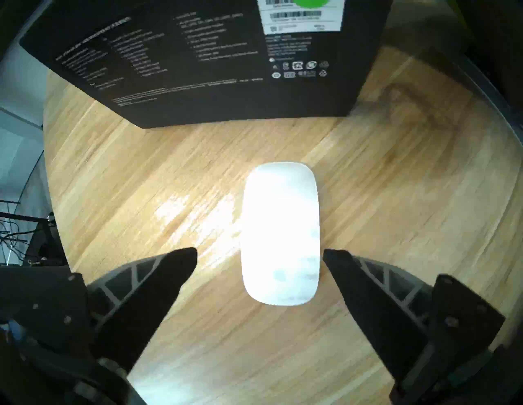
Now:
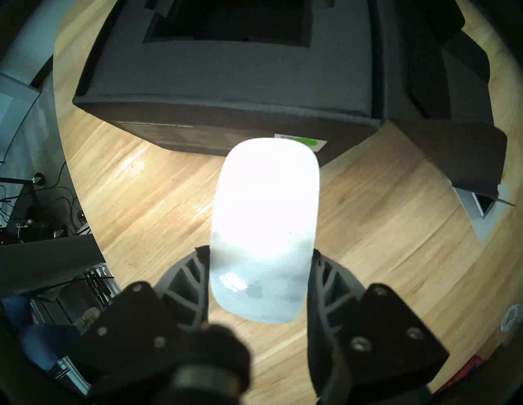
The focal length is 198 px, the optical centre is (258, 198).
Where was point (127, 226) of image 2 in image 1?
[96, 234]
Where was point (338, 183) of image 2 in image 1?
[380, 133]
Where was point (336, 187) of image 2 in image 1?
[379, 138]
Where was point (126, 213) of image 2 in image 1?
[95, 216]
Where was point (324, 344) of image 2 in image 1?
on the gripper
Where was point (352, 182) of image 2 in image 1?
[399, 130]
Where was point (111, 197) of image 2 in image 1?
[81, 199]
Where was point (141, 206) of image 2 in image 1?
[110, 205]
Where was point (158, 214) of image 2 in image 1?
[128, 213]
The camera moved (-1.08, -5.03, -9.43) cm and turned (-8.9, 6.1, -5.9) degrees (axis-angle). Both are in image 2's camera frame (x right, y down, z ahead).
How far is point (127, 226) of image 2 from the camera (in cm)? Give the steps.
Same point in image 1: (96, 234)
Lens distortion: too large to triangulate
Estimated depth ≈ 27.4 cm
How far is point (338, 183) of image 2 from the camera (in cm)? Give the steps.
Same point in image 1: (380, 133)
Lens distortion: too large to triangulate
Estimated depth ≈ 25.4 cm
